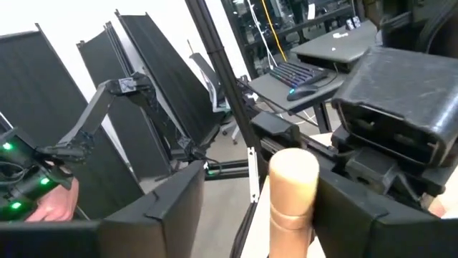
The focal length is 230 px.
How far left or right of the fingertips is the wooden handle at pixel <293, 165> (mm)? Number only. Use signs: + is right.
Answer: 10
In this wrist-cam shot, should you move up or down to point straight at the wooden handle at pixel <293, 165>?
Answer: up
